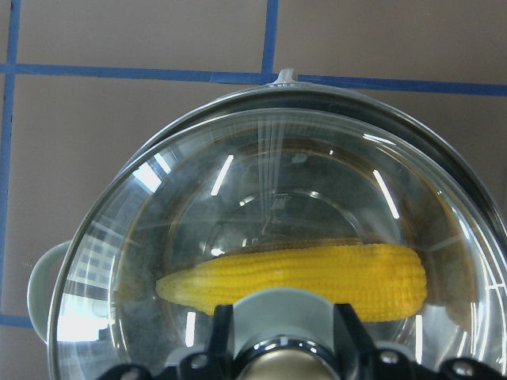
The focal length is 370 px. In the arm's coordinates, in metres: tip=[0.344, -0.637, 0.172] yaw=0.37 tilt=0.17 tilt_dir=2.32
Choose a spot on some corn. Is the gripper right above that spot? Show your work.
Corn: pixel (379, 279)
Spot straight below the gripper: (283, 325)
Error right in the image ≈ 0.060 m
Error up in the image ≈ 0.007 m
Image right, in the arm's axes = (cos(yaw), sin(yaw)) = (cos(0.37), sin(0.37)) = (0.932, 0.362)
Image up, in the arm's axes = (-sin(yaw), cos(yaw)) = (-0.362, 0.932)
Move = error right * image right + error up * image up = 0.060 * (0.932, 0.362) + 0.007 * (-0.362, 0.932) = (0.053, 0.028) m
Goal = tip + move = (0.344, -0.637) + (0.053, 0.028) = (0.397, -0.609) m
Length of the move = sqrt(0.053^2 + 0.028^2) = 0.060 m
Lined up (within 0.02 m)? 0.060 >= 0.02, so no
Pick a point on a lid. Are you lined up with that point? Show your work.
Lid: pixel (289, 166)
Spot straight below the gripper: (283, 325)
Error right in the image ≈ 0.008 m
Error up in the image ≈ 0.081 m
Image right, in the arm's axes = (cos(yaw), sin(yaw)) = (cos(0.37), sin(0.37)) = (0.932, 0.362)
Image up, in the arm's axes = (-sin(yaw), cos(yaw)) = (-0.362, 0.932)
Move = error right * image right + error up * image up = 0.008 * (0.932, 0.362) + 0.081 * (-0.362, 0.932) = (-0.022, 0.078) m
Goal = tip + move = (0.344, -0.637) + (-0.022, 0.078) = (0.322, -0.559) m
Length of the move = sqrt((-0.022)^2 + 0.078^2) = 0.081 m
Lined up (within 0.02 m)? 0.081 >= 0.02, so no
